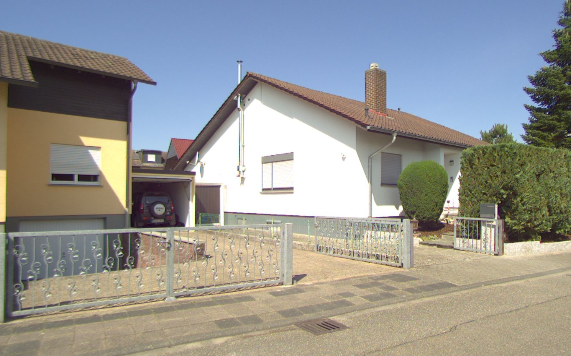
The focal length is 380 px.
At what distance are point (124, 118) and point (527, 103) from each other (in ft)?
59.6

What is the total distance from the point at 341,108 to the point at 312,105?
229cm

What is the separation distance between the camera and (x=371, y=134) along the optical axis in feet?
46.8

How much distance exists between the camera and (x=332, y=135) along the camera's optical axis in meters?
14.5

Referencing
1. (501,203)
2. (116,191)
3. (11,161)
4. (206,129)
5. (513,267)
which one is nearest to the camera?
(513,267)

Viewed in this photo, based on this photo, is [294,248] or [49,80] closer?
[294,248]

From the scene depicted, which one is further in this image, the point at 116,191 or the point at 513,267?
the point at 116,191

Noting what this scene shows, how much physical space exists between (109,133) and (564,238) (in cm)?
1552

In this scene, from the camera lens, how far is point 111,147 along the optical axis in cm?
1369

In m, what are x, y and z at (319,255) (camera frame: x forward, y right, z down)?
(8.69, 0.78, 1.73)

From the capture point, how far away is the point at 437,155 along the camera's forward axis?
15838mm

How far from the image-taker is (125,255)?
12.9 meters

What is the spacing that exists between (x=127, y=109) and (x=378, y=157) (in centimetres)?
944

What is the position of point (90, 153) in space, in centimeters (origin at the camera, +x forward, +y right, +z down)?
(1333, -672, -80)

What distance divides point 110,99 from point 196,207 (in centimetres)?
760

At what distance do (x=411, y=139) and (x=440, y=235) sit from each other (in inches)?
219

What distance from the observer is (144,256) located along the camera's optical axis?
37.7ft

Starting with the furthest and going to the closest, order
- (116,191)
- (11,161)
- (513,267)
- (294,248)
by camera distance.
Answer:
1. (116,191)
2. (11,161)
3. (294,248)
4. (513,267)

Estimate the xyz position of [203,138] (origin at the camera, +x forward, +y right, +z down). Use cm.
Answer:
(2304, -490, -224)

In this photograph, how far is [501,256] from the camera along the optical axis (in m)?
8.69

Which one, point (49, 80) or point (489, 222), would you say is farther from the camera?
point (49, 80)

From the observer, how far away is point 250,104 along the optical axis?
1907 centimetres

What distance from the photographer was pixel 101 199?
1343 centimetres
